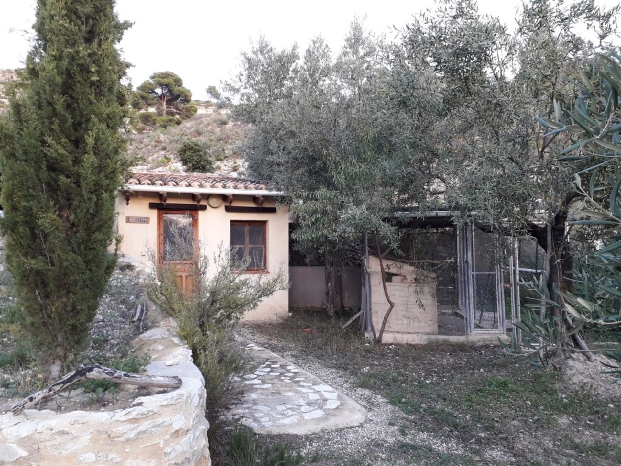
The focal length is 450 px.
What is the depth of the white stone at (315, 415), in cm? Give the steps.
Edges: (304, 417), (324, 412)
Physical size ≈ 23.0 cm
Apparent size = √((324 - 304)² + (417 - 412)²) = 21 px
Distance = focal length · physical size / apparent size = 450 · 23.0 / 21 = 492.9 cm
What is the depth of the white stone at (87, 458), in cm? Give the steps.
Edges: (77, 459), (96, 457)
Physical size ≈ 9.6 cm
Apparent size = √((96 - 77)² + (459 - 457)²) = 19 px
Distance = focal length · physical size / apparent size = 450 · 9.6 / 19 = 227.4 cm
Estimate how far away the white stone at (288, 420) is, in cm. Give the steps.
Edges: (277, 422), (297, 416)
Physical size ≈ 21.5 cm
Apparent size = √((297 - 277)² + (422 - 416)²) = 21 px
Distance = focal length · physical size / apparent size = 450 · 21.5 / 21 = 460.7 cm
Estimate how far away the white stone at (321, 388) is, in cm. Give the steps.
Edges: (312, 387), (332, 387)
Physical size ≈ 24.8 cm
Apparent size = 332 - 312 = 20 px
Distance = focal length · physical size / apparent size = 450 · 24.8 / 20 = 558.0 cm
